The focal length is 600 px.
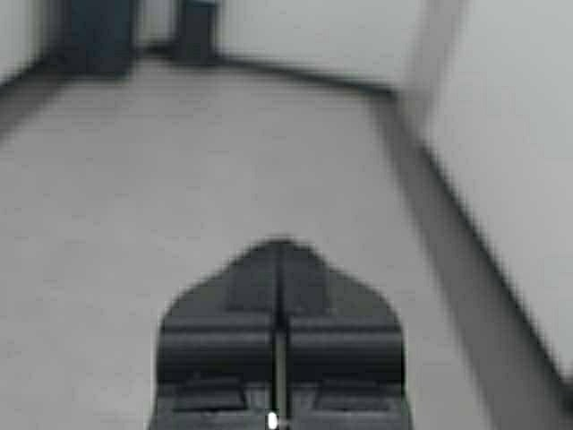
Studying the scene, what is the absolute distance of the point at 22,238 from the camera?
1.629m

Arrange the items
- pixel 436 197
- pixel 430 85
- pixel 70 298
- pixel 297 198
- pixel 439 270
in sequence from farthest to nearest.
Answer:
pixel 430 85, pixel 436 197, pixel 297 198, pixel 439 270, pixel 70 298

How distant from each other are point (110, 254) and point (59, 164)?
1.872 ft

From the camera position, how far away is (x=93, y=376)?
1271 millimetres

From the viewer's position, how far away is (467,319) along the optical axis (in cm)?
172.9

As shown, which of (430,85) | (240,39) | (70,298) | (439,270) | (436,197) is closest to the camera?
(70,298)

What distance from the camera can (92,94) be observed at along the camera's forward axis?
2.664 m

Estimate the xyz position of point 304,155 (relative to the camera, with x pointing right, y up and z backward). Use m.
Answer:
(0.073, 0.327, -2.532)

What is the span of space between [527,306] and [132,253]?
44.49 inches

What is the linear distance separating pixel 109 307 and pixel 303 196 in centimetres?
93.6

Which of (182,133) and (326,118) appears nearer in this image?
(182,133)

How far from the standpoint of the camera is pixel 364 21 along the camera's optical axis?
334.9 cm

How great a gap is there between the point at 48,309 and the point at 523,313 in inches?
51.04

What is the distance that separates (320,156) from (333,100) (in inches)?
33.13

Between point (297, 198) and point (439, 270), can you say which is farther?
point (297, 198)

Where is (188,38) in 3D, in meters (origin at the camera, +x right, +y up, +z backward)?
(-0.529, 1.037, -3.171)

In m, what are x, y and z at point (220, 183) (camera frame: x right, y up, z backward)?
(-0.242, 0.177, -2.148)

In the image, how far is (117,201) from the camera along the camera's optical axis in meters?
1.899

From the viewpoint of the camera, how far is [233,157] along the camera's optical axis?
2.372 metres

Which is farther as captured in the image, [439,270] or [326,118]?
[326,118]

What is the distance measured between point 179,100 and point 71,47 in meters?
0.537

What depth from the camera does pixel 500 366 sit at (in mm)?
1571

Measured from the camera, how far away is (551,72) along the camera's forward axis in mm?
1786
